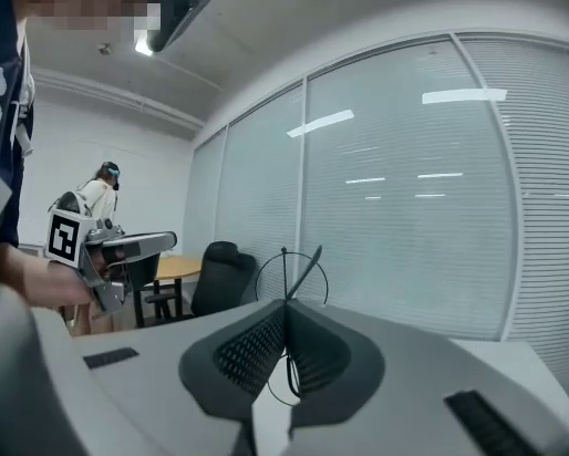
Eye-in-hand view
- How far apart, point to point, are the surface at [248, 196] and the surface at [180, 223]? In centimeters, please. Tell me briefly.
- Just about 169 cm.
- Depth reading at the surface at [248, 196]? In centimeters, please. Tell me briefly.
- Roughly 136 cm.
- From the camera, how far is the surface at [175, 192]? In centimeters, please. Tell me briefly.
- Around 231 cm.
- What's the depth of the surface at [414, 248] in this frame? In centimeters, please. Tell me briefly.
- 61 cm.
